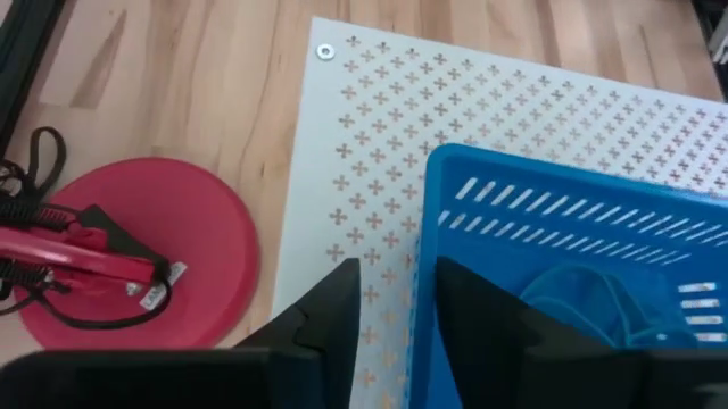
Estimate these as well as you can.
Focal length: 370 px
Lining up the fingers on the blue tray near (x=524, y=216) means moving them 5.4 cm to the right and 0.1 cm up.
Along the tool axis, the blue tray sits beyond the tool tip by 4.2 cm.
